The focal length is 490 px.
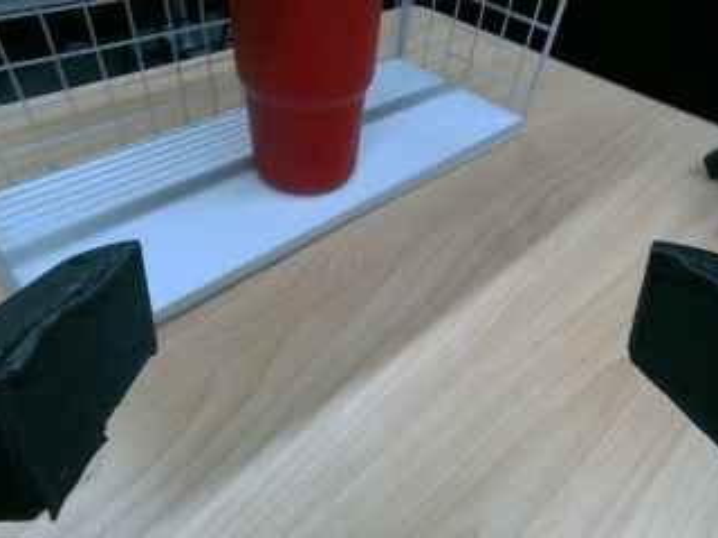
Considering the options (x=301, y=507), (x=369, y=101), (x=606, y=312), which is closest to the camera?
(x=301, y=507)

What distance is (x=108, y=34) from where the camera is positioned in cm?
194.5

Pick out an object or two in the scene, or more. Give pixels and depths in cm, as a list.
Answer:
- red cup (310,95): 27.2 cm

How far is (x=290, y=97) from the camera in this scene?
0.27m

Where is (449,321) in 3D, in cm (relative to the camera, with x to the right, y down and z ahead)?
(5.3, 3.1, 28.7)

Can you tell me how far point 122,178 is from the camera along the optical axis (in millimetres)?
334

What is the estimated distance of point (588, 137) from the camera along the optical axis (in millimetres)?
461

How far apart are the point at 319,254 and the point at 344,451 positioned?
0.13m

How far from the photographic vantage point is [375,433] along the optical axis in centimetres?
23.4

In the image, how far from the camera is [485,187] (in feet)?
1.27

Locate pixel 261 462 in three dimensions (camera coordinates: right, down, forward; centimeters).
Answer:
(-4.4, 8.8, 22.0)

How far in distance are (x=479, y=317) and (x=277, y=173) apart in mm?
158

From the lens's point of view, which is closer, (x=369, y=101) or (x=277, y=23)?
(x=277, y=23)

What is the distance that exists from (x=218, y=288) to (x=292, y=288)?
0.141 feet

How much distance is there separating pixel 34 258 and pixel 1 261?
0.070 feet

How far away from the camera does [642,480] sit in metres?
0.23

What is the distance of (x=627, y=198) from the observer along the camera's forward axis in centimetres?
39.6

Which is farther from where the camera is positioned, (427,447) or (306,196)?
(306,196)
